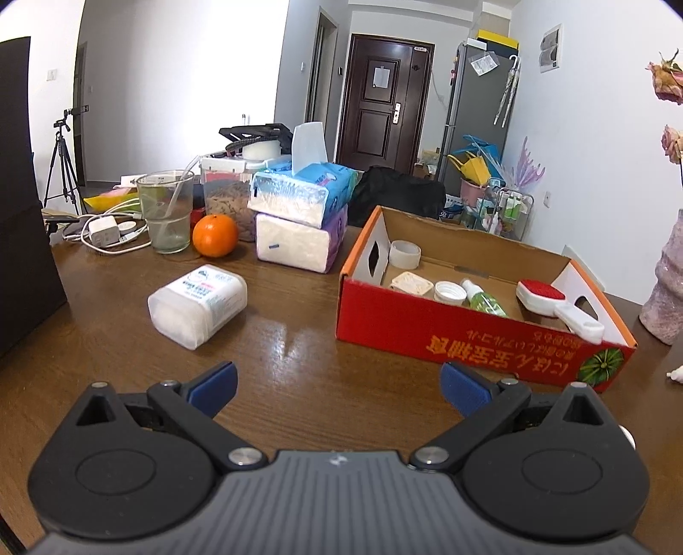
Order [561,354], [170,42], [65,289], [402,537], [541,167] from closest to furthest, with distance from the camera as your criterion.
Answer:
1. [402,537]
2. [561,354]
3. [65,289]
4. [541,167]
5. [170,42]

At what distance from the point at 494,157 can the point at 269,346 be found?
2394mm

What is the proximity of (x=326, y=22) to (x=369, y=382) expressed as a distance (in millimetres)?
3885

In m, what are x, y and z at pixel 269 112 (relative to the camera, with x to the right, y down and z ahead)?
(-0.572, -1.389, 2.272)

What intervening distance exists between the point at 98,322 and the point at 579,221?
161.5cm

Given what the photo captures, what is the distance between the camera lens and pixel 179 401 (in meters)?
0.078

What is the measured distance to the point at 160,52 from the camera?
2.086m

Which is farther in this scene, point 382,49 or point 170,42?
point 382,49

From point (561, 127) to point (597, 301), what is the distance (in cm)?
162.5

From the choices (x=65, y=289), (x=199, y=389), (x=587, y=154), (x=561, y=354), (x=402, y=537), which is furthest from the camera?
(x=587, y=154)

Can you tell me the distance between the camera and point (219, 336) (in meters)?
0.281

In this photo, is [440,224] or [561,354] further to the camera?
[440,224]

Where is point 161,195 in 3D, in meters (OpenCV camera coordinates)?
(-0.232, -0.116, 0.357)

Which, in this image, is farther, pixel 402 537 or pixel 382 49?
pixel 382 49

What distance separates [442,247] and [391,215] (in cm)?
8.8

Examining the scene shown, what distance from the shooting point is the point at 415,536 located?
0.038 metres

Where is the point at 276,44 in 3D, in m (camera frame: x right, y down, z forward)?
(-0.502, -1.902, 1.961)

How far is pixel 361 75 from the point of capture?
3.726 m

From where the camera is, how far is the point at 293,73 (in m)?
2.393

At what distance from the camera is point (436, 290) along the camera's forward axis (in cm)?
37.2

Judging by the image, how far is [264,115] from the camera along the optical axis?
2.291 meters

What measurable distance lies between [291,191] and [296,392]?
0.732 feet

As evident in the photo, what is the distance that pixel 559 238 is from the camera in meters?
1.295
